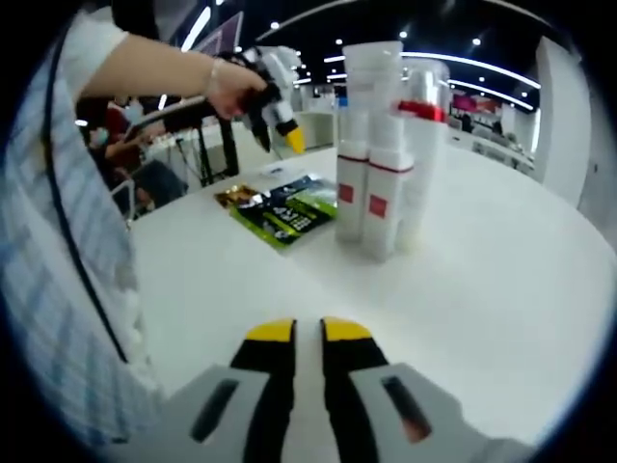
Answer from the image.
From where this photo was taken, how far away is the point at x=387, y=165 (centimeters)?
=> Roughly 12.3 cm
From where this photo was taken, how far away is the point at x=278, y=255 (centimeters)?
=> Roughly 18.6 cm
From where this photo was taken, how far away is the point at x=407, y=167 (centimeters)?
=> Roughly 12.3 cm
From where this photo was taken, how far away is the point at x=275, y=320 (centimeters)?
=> Roughly 13.0 cm
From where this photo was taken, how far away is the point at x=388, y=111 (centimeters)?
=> Roughly 13.2 cm
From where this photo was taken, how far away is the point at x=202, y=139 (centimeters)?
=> Roughly 124.8 cm
